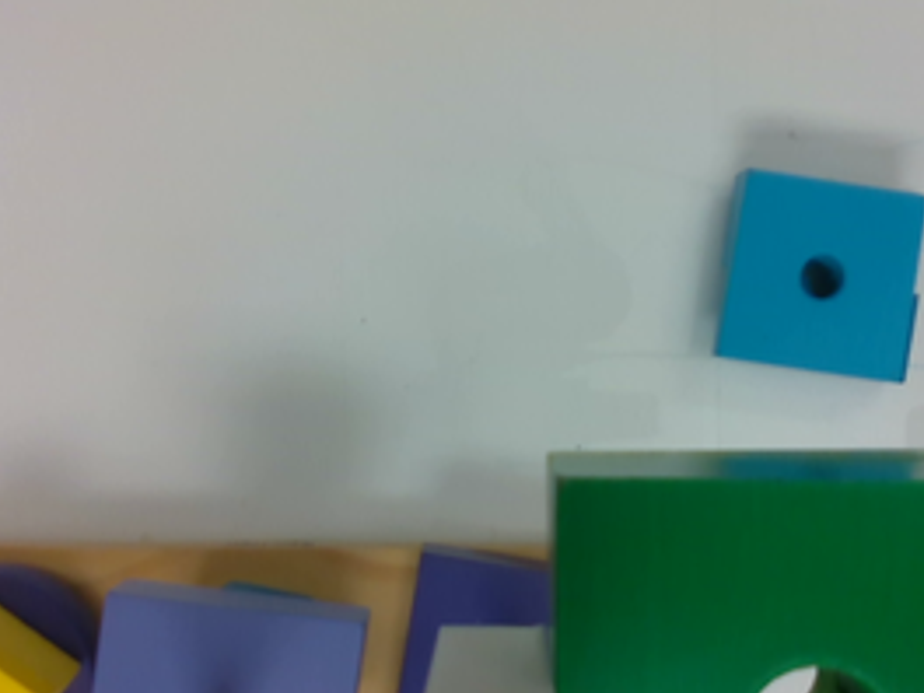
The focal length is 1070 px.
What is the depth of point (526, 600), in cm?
37.9
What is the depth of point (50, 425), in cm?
40.6
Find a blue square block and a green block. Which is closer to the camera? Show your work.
Blue square block: at (824, 267), depth ≈ 40.5 cm
Green block: at (911, 575), depth ≈ 10.7 cm
Compare the depths: 10.7 < 40.5
Closer to the camera: green block
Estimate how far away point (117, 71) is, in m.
0.405
